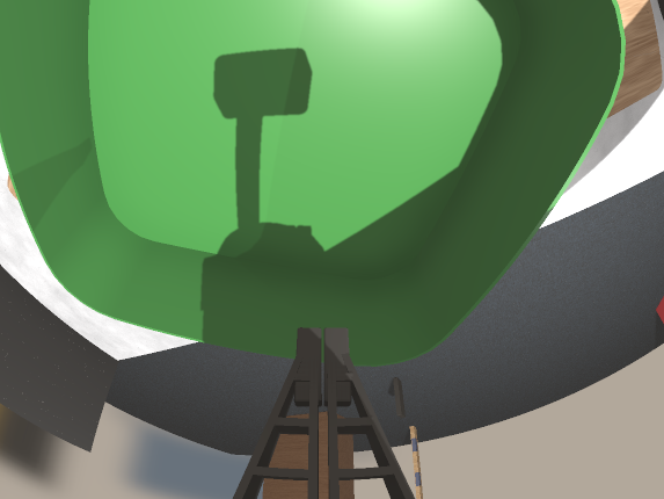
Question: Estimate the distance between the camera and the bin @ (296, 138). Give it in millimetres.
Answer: 176

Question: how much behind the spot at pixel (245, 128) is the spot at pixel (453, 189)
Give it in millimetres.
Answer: 29

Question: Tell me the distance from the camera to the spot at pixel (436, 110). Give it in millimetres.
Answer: 162

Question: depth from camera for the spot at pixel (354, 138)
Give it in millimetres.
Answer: 176

